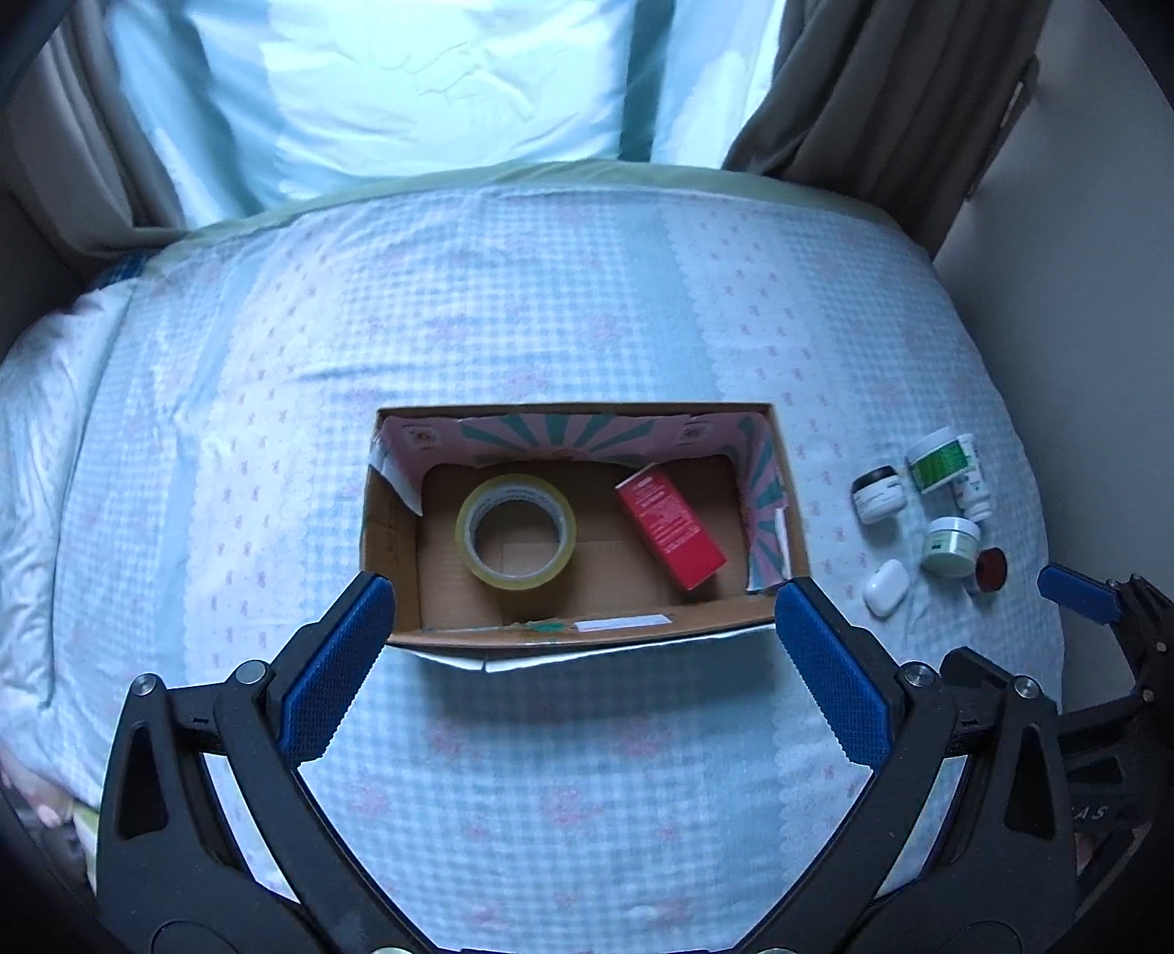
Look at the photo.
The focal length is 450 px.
If I'm looking through this camera, how far away is the green-labelled jar seen at (938, 461)?
Answer: 38.3 cm
From this photo, how wide is the red carton?
Answer: 4.8 cm
The pale green jar seen at (951, 544) and the open cardboard box seen at (588, 637): distance?
Answer: 38.5 cm
Check the length of the red carton.
Answer: 10.8 cm
how far is it the black-lidded jar seen at (877, 494) to the light blue checked spread seen at (558, 309)
Answer: 39.2 cm
